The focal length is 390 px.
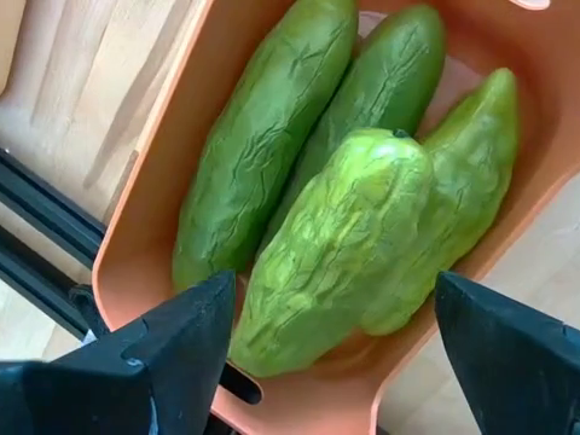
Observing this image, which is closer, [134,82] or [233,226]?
[233,226]

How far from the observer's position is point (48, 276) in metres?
0.285

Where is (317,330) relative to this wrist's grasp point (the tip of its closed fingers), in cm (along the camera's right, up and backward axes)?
(0.2, -2.9, -6.0)

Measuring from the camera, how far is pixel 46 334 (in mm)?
309

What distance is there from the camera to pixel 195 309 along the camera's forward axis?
3.21 inches

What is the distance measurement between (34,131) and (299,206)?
21.6 centimetres

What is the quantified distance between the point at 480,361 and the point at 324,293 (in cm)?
8.4

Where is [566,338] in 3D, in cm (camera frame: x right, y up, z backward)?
(4.7, -2.1, -6.6)

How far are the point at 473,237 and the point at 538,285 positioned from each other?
80mm

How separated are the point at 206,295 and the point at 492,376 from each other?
0.061 m

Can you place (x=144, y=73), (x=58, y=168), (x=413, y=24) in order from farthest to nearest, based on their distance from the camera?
(x=58, y=168) → (x=144, y=73) → (x=413, y=24)

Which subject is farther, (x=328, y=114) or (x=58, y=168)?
(x=58, y=168)

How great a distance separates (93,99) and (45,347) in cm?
20.6

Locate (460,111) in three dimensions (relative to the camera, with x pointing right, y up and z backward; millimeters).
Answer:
(70, 43, -161)

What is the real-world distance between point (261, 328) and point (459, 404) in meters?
0.155

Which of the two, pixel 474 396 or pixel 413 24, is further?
pixel 413 24

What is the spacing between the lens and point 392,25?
16.0cm

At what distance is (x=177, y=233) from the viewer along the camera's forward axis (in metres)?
0.219

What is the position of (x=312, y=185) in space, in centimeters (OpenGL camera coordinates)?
(0.9, 1.3, -16.2)

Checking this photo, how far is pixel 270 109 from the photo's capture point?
16.7cm

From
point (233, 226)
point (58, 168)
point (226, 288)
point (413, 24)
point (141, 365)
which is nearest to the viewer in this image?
point (141, 365)

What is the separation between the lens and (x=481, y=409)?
79mm

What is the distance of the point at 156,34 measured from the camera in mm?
230

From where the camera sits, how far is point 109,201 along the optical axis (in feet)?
0.879

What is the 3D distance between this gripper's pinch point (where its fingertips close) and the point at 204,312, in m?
0.037

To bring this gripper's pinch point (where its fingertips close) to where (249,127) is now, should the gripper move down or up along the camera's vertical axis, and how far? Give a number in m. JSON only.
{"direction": "up", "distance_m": 0.059}

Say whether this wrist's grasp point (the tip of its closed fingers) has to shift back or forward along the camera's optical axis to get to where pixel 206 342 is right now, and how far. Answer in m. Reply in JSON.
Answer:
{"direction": "back", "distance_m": 0.020}
